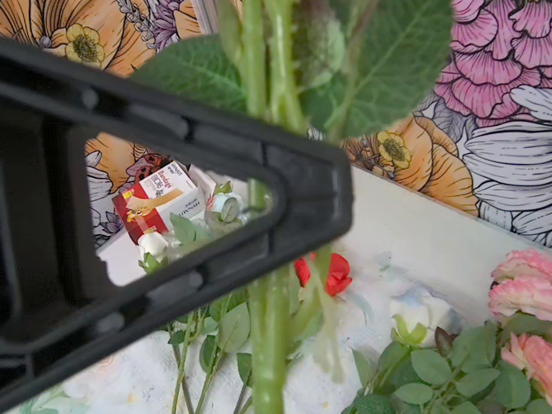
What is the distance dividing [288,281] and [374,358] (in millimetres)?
406

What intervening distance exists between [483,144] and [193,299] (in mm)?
506

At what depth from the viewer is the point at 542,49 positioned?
39.2 centimetres

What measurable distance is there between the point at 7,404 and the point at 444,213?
1.870ft

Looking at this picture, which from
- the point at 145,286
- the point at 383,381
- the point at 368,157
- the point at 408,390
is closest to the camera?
the point at 145,286

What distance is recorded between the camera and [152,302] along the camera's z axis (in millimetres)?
72

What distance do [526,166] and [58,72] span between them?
1.706ft

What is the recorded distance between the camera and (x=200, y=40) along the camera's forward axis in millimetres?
87

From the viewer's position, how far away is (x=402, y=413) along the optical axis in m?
0.38

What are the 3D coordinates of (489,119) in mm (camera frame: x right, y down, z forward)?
(243, -91, 469)

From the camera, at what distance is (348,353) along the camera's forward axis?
1.484 feet

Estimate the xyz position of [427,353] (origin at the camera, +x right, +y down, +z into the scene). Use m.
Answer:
(0.151, 0.139, 0.397)

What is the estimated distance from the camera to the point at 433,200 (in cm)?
60.3

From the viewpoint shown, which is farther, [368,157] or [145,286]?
[368,157]

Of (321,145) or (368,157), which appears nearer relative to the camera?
(321,145)

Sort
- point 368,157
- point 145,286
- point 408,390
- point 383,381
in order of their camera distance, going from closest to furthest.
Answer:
1. point 145,286
2. point 408,390
3. point 383,381
4. point 368,157

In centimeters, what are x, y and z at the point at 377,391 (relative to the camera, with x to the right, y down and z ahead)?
(10.2, 17.5, 39.4)

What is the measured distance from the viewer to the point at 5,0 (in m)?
0.51

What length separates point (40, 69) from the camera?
64 mm

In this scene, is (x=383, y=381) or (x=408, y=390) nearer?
(x=408, y=390)

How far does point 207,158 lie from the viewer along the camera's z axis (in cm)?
7.2

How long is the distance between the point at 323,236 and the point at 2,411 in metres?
0.06

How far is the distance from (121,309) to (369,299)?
1.498ft
